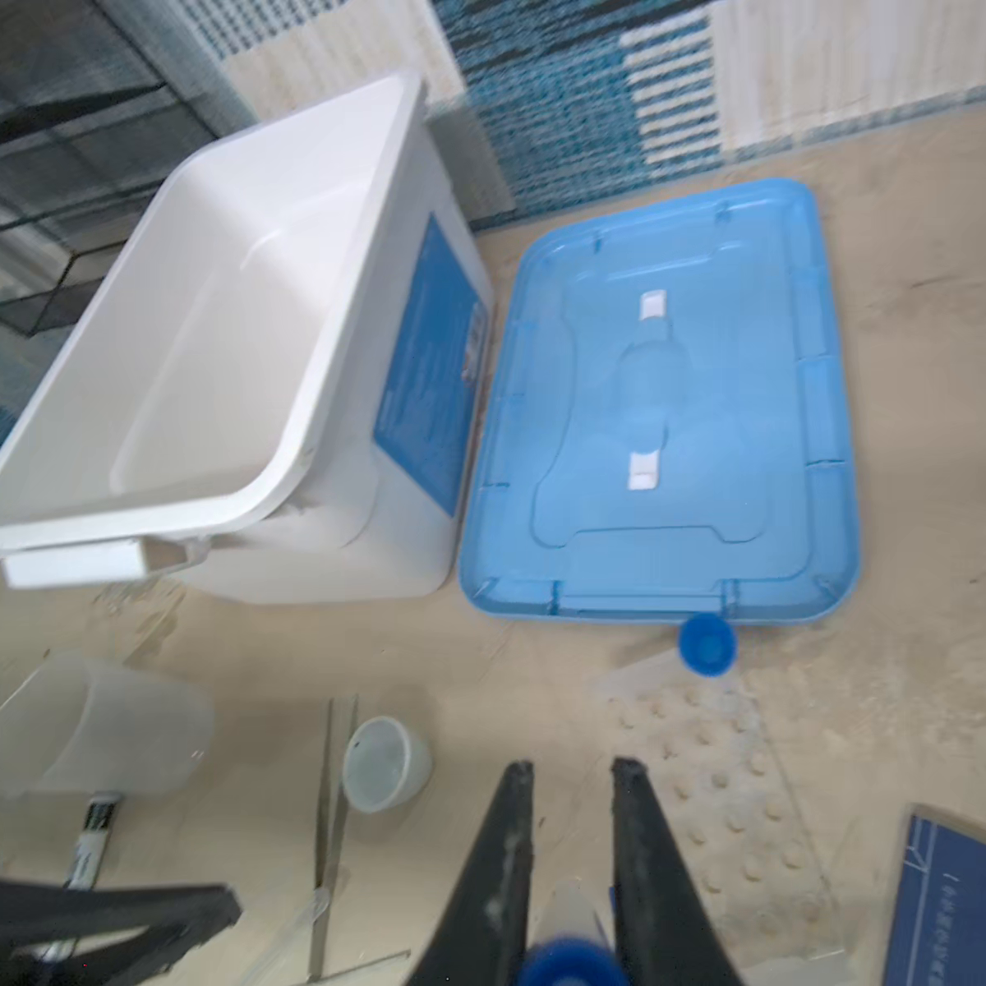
Question: If the photo were mistakenly rotated 180 degrees and then flipped left-to-right, which side of centre would the blue lid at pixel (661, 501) be on, left or right?
Answer: right

Question: Sweeping sideways from the photo's centre, which direction gets you to the blue lid before you hit the edge, left or right?
Answer: right

